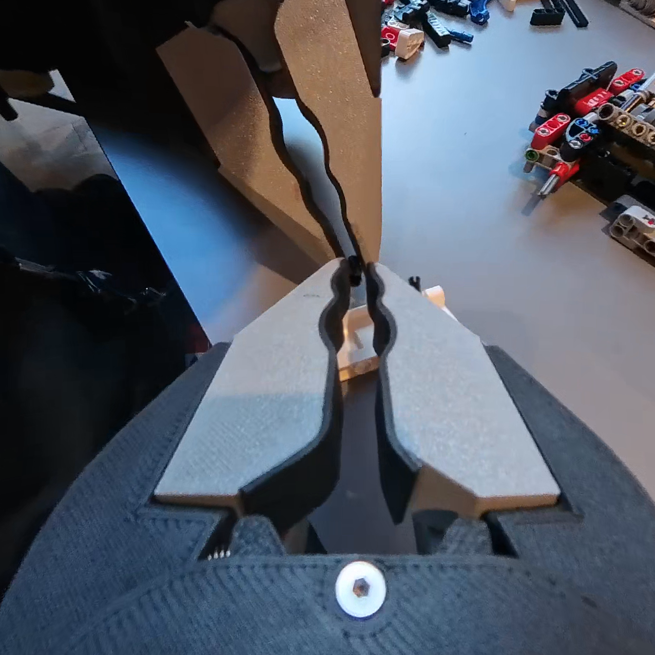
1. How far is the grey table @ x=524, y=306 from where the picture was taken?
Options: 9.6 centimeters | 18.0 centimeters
18.0 centimeters
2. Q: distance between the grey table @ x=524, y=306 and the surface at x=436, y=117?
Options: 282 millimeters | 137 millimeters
137 millimeters
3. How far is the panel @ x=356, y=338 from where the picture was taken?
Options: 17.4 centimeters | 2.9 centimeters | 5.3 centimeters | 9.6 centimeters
17.4 centimeters
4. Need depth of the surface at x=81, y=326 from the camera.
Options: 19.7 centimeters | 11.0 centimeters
19.7 centimeters
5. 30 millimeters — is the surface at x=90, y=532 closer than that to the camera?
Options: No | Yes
No
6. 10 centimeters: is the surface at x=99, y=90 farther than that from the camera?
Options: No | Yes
Yes
